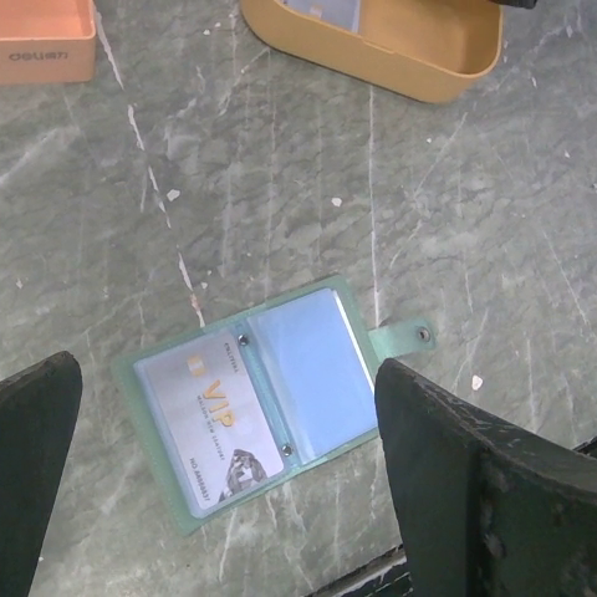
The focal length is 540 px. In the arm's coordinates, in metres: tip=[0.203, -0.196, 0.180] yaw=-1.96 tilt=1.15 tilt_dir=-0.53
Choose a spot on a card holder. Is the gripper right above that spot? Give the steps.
Card holder: pixel (248, 392)
Spot straight below the gripper: (149, 396)
Gap right in the picture ≈ 0.058 m
Gap up in the picture ≈ 0.006 m
Picture right, in the arm's axes = (cos(yaw), sin(yaw)) = (cos(-1.96), sin(-1.96)) = (-0.379, -0.925)
Picture up, in the arm's axes = (-sin(yaw), cos(yaw)) = (0.925, -0.379)
Move = gap right * picture right + gap up * picture up = 0.058 * (-0.379, -0.925) + 0.006 * (0.925, -0.379) = (-0.016, -0.056) m
New position = tip + move = (0.203, -0.196) + (-0.016, -0.056) = (0.187, -0.252) m
Length of the move = sqrt((-0.016)^2 + (-0.056)^2) = 0.058 m
Lined up (within 0.02 m)? 0.058 >= 0.02, so no
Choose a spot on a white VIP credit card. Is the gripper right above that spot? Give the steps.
White VIP credit card: pixel (197, 378)
Spot straight below the gripper: (149, 396)
Gap right in the picture ≈ 0.026 m
Gap up in the picture ≈ 0.012 m
Picture right, in the arm's axes = (cos(yaw), sin(yaw)) = (cos(-1.96), sin(-1.96)) = (-0.379, -0.925)
Picture up, in the arm's axes = (-sin(yaw), cos(yaw)) = (0.925, -0.379)
Move = gap right * picture right + gap up * picture up = 0.026 * (-0.379, -0.925) + 0.012 * (0.925, -0.379) = (0.001, -0.029) m
New position = tip + move = (0.203, -0.196) + (0.001, -0.029) = (0.204, -0.225) m
Length of the move = sqrt(0.001^2 + (-0.029)^2) = 0.029 m
Lined up (within 0.02 m)? 0.029 >= 0.02, so no
